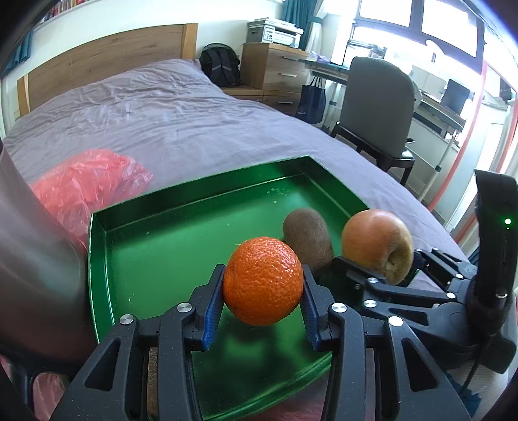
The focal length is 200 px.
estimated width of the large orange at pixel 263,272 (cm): 4
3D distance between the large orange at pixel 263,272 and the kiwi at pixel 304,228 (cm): 10
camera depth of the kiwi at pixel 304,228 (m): 0.18
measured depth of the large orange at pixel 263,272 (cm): 9
